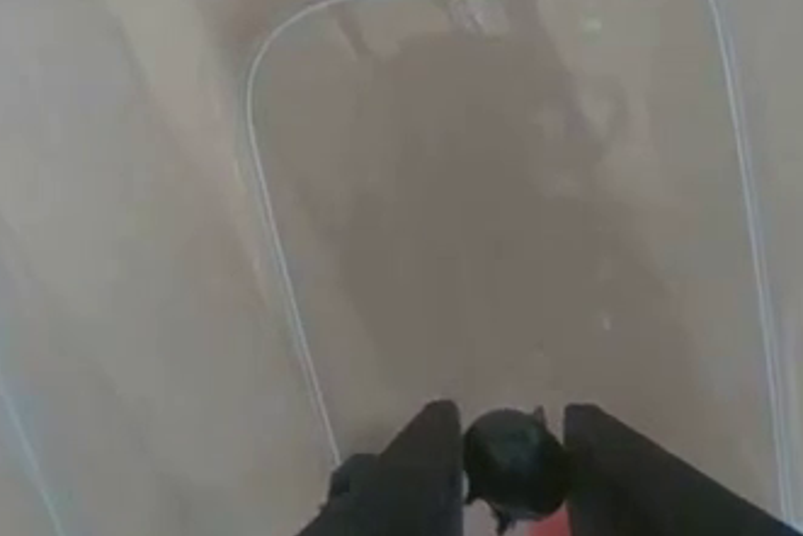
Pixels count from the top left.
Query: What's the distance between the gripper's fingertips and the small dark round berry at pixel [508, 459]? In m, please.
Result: 0.008 m.
